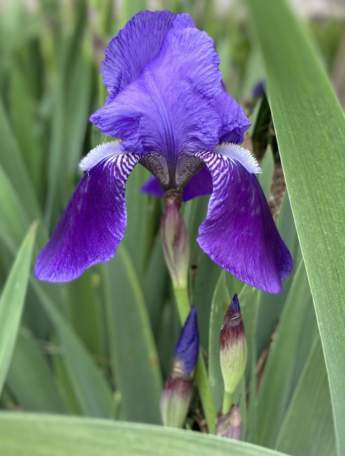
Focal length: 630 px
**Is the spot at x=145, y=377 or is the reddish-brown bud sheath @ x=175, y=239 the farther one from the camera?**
The spot at x=145, y=377 is deeper.

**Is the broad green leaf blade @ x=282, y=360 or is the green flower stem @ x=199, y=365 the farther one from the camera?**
The broad green leaf blade is deeper.

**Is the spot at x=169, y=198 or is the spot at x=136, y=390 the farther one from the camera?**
The spot at x=136, y=390 is deeper.

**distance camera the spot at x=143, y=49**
The spot at x=143, y=49 sits about 24.2cm away.

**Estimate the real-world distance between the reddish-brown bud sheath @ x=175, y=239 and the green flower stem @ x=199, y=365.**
It comes to 5.8cm.

